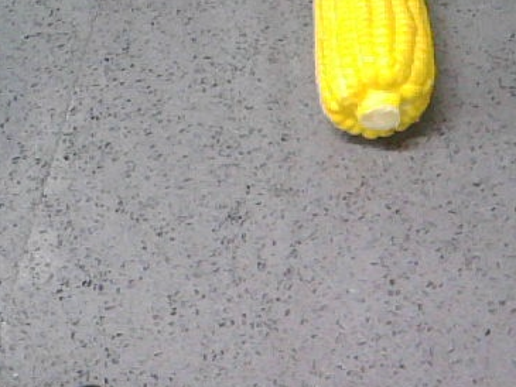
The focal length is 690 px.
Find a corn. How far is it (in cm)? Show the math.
Location: (373, 34)
Opposite edges: (316, 29), (429, 25)
Span in pixels = sqrt((429 - 316)**2 + (29 - 25)**2) = 113 px
Real span ~ 4.9 cm
Distance from the camera = focal length * real span / span in pixels = 690 * 4.9 / 113 = 29.9 cm
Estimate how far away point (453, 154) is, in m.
0.308
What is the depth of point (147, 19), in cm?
35.7
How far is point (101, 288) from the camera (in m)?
0.278
